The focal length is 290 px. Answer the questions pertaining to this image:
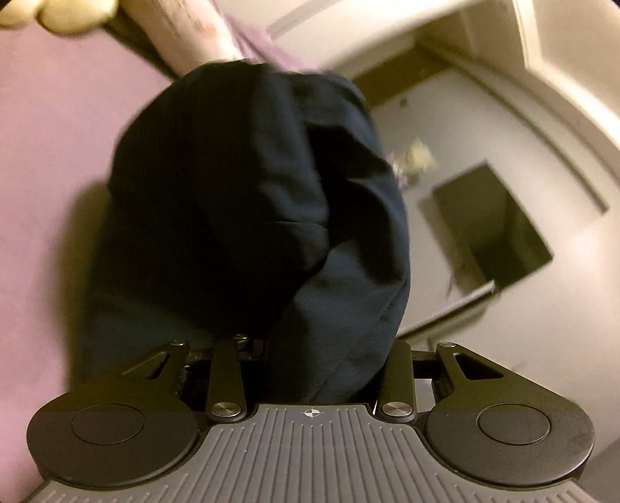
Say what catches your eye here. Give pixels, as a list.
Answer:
- purple bed [46,162]

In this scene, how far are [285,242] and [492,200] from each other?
2149 millimetres

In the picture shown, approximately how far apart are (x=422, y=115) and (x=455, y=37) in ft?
4.173

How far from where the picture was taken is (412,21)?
1560mm

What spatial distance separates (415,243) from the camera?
2.091 metres

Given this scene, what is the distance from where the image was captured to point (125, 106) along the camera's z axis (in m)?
0.341

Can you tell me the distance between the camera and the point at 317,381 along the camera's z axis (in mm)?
84

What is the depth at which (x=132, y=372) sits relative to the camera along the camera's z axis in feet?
0.233

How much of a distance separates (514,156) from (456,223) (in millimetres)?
846

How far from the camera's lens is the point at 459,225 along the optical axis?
184.3 cm

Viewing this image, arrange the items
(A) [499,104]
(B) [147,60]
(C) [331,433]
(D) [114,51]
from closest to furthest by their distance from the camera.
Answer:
(C) [331,433], (D) [114,51], (B) [147,60], (A) [499,104]

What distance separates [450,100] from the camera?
2401mm

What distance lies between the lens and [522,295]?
146.4cm

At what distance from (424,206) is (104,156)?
2225 mm

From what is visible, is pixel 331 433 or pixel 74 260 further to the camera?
pixel 74 260

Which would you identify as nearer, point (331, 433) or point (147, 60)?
point (331, 433)

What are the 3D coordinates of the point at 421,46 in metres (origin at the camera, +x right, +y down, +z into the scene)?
(1.476, -2.772, 2.911)

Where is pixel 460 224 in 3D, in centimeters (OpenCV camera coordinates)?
(105.2, -20.9, 184.6)
